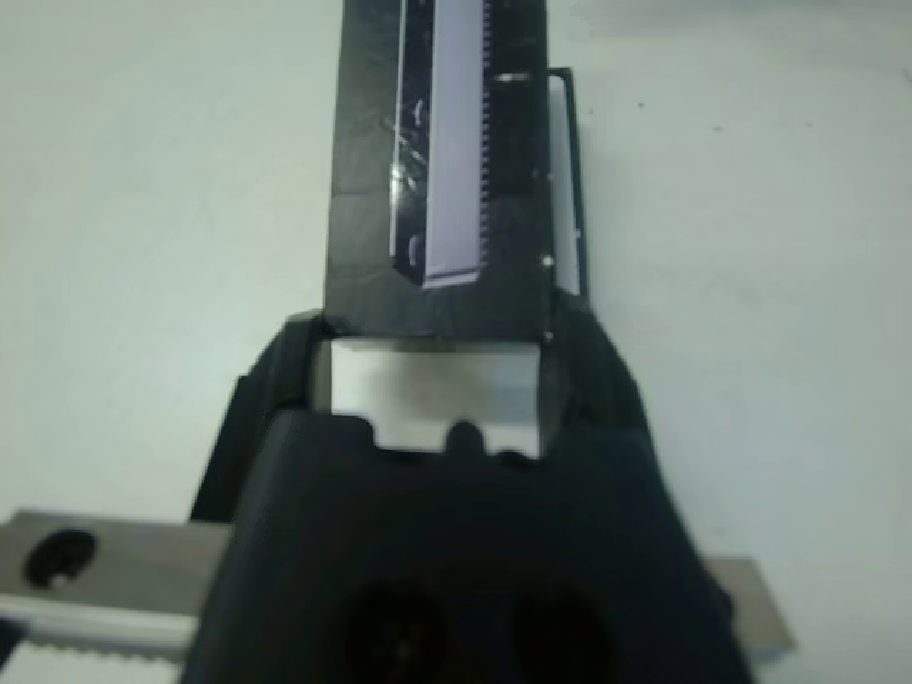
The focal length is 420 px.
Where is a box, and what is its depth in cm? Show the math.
Location: (442, 242)
Opposite edges: (334, 171), (549, 171)
Apparent size = 549 − 334 = 215 px
True size ≈ 5.2 cm
Distance = focal length × true size / apparent size = 420 × 5.2 / 215 = 10.2 cm
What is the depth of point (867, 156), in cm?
14.8
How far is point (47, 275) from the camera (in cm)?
15.6
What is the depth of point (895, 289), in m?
0.13
